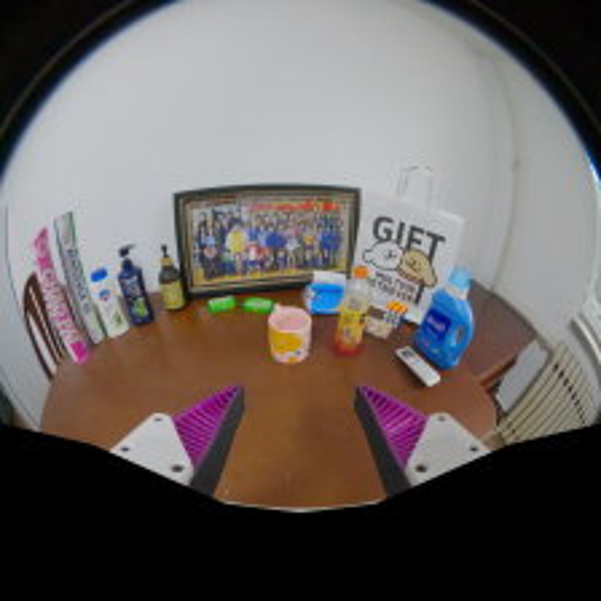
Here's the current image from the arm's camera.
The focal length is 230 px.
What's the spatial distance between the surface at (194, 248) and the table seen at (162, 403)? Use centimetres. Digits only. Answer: 48.2
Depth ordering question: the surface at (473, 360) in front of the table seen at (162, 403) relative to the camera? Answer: Nope.
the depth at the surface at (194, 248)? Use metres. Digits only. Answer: 0.678
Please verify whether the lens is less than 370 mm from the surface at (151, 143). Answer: Nope.
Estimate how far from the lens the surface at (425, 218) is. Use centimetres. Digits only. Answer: 53.5
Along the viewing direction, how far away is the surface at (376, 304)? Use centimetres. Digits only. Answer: 73.5
